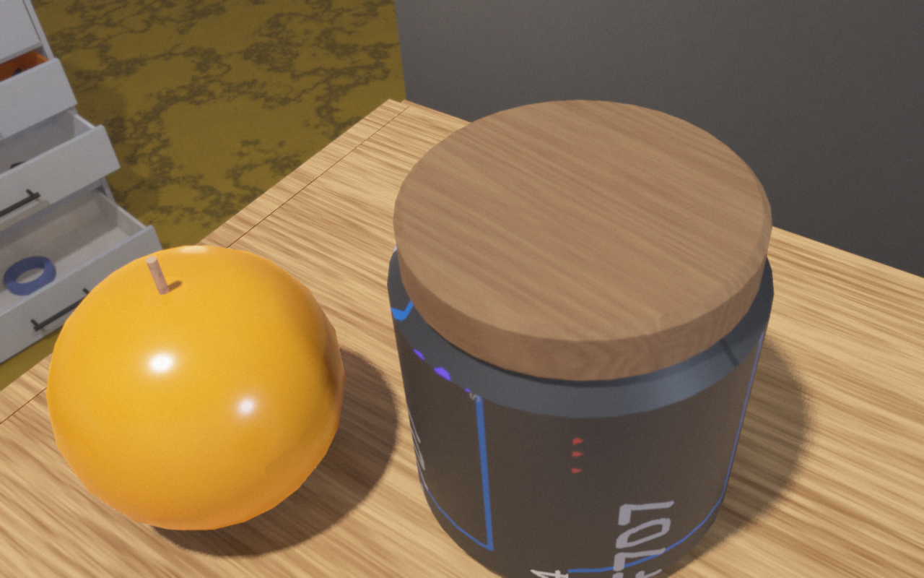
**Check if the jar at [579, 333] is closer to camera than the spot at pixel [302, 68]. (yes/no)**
Yes

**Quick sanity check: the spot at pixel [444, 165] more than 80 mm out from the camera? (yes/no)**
Yes

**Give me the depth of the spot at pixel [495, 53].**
The spot at pixel [495, 53] lies at roughly 1157 mm from the camera.

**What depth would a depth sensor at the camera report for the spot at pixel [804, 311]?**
From the viewpoint of this photo, the spot at pixel [804, 311] is 289 mm away.

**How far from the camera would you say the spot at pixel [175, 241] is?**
From where the picture was taken, the spot at pixel [175, 241] is about 2180 mm away.

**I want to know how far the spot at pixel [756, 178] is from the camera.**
The image puts the spot at pixel [756, 178] at a depth of 190 mm.

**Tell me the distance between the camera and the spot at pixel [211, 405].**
The distance between the lens and the spot at pixel [211, 405] is 202 mm.

